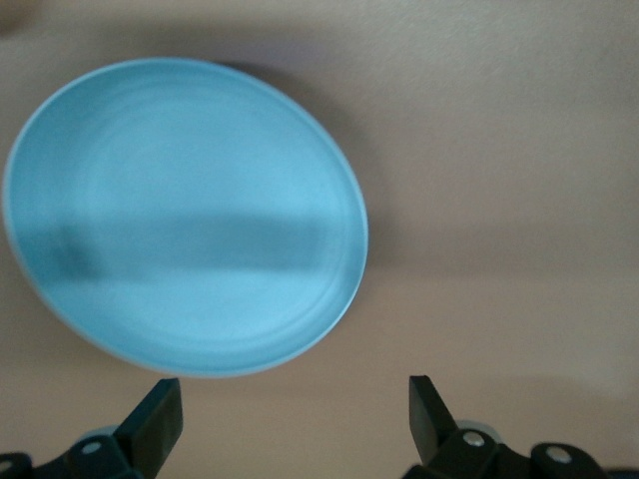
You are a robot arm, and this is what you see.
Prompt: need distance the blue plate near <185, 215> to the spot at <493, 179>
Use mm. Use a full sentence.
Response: Measured point to point, the blue plate near <185, 215> and the spot at <493, 179> are 190 millimetres apart.

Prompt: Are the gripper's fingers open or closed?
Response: Open

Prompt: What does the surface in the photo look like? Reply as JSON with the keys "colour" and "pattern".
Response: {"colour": "beige", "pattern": "plain"}

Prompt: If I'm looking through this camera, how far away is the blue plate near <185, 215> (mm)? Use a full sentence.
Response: The camera is separated from the blue plate near <185, 215> by 239 millimetres.

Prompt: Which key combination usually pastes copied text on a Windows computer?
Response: Ctrl+V

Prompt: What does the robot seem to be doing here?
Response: Possibly reaching for a plate

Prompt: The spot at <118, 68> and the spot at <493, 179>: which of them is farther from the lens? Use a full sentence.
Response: Given the spot at <118, 68> and the spot at <493, 179>, the farther one from the lens is the spot at <493, 179>.

